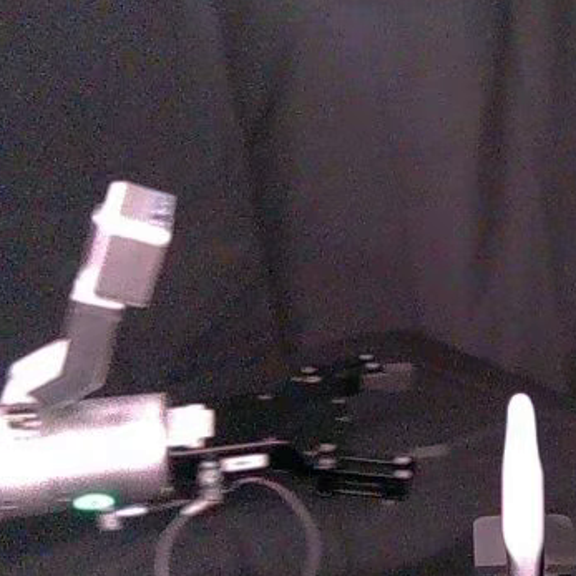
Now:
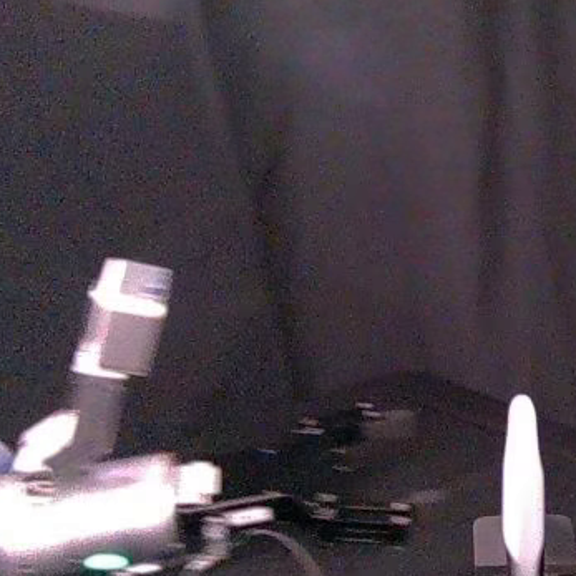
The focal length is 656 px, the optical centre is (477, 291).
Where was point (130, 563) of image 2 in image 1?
[118, 505]
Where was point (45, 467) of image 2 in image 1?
[31, 399]
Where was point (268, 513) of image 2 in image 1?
[263, 460]
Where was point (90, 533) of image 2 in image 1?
[78, 472]
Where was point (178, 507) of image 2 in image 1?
[170, 449]
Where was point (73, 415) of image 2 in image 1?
[64, 346]
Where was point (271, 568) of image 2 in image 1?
[264, 516]
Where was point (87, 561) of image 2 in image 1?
[74, 501]
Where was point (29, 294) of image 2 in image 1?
[7, 226]
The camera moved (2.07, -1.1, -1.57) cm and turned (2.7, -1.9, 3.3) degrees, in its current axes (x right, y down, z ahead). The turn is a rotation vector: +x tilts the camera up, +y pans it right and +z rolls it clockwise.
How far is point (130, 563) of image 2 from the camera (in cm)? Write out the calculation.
In image 1: (118, 505)
Lens distortion: small
With the camera's turn undone = (118, 505) rotated by (-2.7, 1.9, -3.3) degrees = (154, 556)
Disparity in x = 154 − 130 = 24 px
Pixels from centre = 154 − 477 = -323 px
Depth = (focal length × move right − pixels from centre × move ahead) / disparity = (656 × 2.07 − (-323) × (-1.57)) / 24 = (1357.92 − 507.11) / 24 = 850.81 / 24 = 35.5 cm
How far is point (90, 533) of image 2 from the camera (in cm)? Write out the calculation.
In image 1: (78, 472)
Lens distortion: small
With the camera's turn undone = (78, 472) rotated by (-2.7, 1.9, -3.3) degrees = (113, 524)
Disparity in x = 113 − 90 = 23 px
Pixels from centre = 113 − 477 = -364 px
Depth = (focal length × move right − pixels from centre × move ahead) / disparity = (656 × 2.07 − (-364) × (-1.57)) / 23 = (1357.92 − 571.48) / 23 = 786.44 / 23 = 34.2 cm
